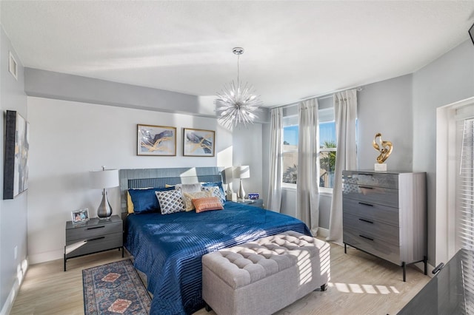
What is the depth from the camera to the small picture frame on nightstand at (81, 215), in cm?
325.8
